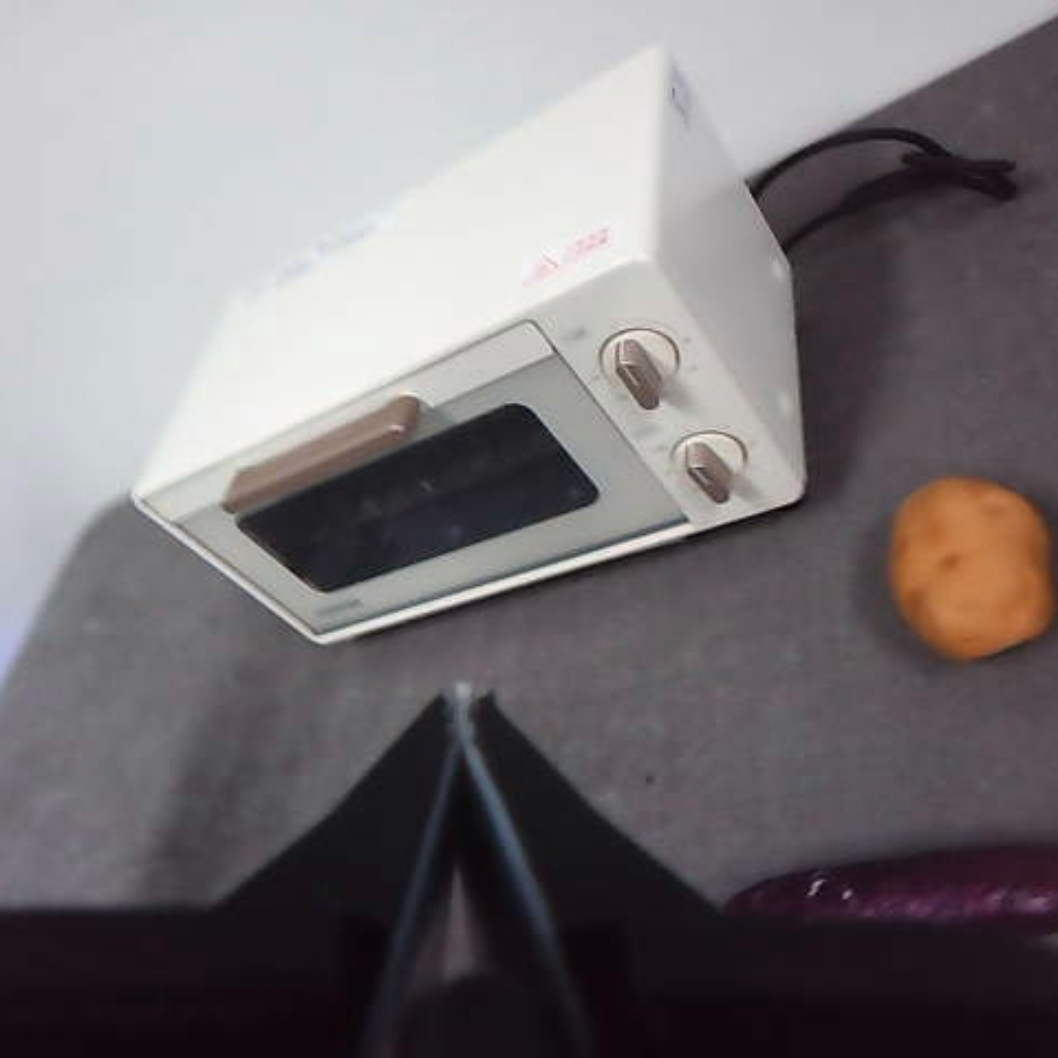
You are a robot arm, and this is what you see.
width of the oven in scene (cm): 25.6
farther of the sweet potato and the oven: oven
approx. length of the oven (cm): 41.3
